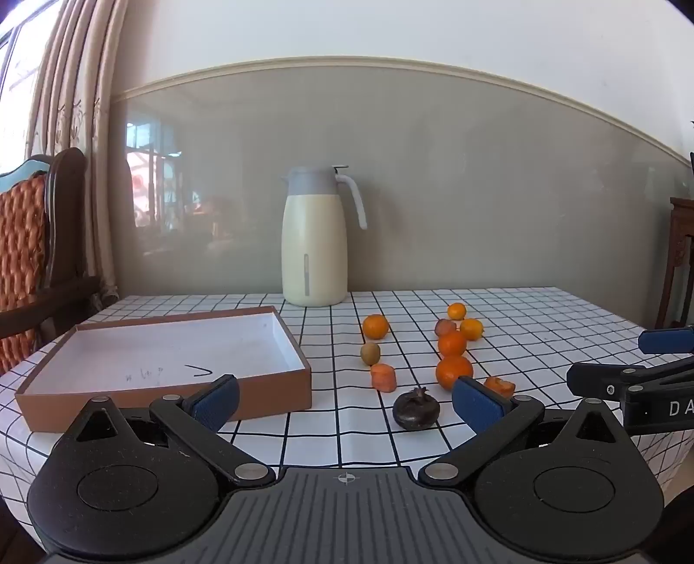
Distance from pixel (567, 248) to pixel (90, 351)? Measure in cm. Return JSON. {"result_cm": 112.5}
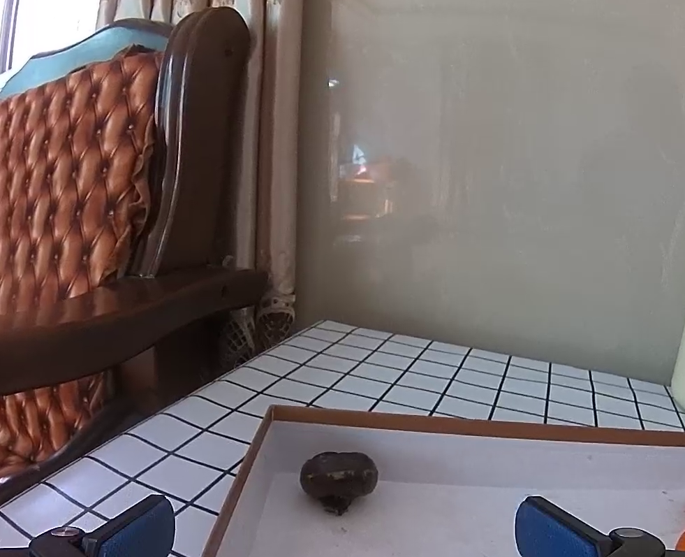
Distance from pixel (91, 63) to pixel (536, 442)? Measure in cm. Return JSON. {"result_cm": 72.4}
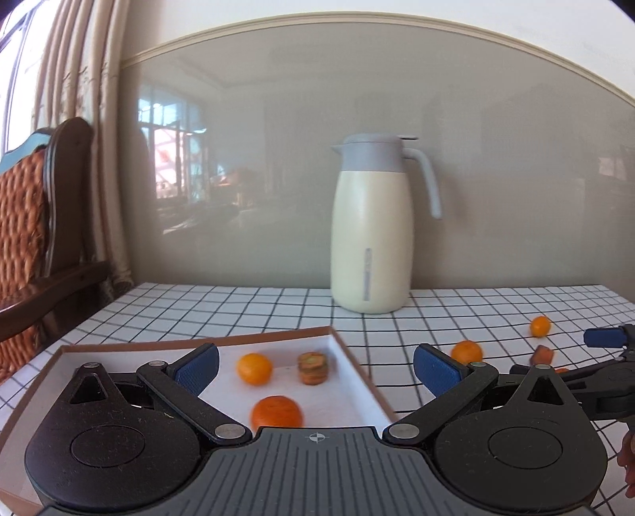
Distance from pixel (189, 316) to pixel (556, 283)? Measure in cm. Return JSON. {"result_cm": 79.0}
